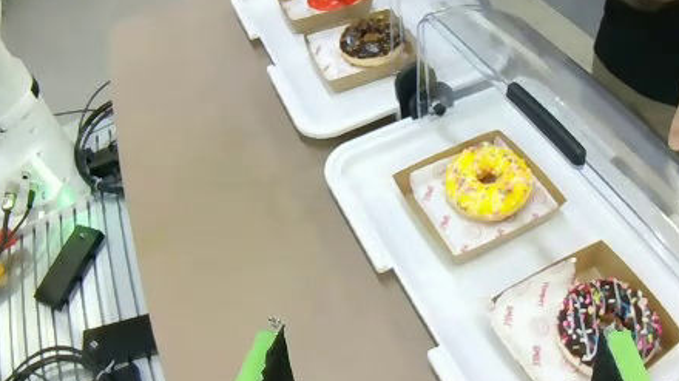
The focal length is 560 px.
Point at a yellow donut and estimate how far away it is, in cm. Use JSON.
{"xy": [488, 181], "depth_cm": 61.6}
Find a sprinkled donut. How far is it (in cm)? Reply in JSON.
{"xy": [597, 304], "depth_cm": 48.2}
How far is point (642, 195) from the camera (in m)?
0.376
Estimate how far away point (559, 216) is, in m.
0.592
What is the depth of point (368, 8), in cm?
86.5
